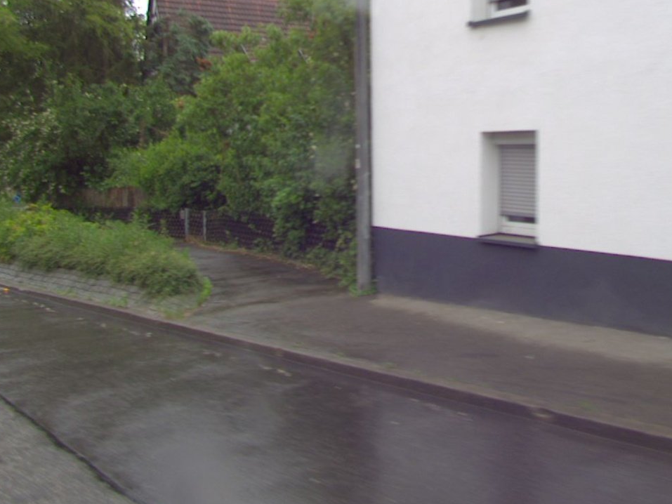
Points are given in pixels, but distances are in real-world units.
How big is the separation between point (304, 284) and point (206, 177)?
27.8ft

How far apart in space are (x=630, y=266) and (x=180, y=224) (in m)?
13.8

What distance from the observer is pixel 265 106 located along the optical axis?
13461mm

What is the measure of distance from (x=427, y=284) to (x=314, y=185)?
10.2ft

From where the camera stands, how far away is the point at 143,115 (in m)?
22.8

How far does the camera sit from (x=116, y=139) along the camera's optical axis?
22867mm

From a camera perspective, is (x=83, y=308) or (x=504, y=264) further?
(x=83, y=308)

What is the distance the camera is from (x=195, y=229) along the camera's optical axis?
56.5 feet

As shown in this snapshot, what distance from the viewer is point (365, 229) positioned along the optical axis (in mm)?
9660

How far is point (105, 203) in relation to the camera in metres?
22.6

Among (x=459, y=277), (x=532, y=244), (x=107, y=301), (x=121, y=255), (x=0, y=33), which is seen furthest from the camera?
(x=0, y=33)

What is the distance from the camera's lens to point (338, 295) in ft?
33.4

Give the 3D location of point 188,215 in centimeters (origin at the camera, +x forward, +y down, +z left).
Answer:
(1772, -88, 355)

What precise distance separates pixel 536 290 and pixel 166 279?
510 centimetres

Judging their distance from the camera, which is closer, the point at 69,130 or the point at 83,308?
the point at 83,308

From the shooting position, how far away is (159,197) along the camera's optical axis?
18906 millimetres

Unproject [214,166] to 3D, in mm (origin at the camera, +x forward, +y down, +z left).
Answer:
(17989, -2096, 2991)

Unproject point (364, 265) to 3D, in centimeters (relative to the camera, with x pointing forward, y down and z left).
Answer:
(865, 16, -36)

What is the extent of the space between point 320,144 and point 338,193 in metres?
1.43

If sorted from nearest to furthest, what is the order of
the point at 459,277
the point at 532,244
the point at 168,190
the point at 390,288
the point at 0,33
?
the point at 532,244, the point at 459,277, the point at 390,288, the point at 168,190, the point at 0,33

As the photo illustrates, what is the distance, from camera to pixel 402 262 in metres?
8.24

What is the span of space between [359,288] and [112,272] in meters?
3.84

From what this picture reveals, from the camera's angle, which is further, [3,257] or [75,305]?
[3,257]
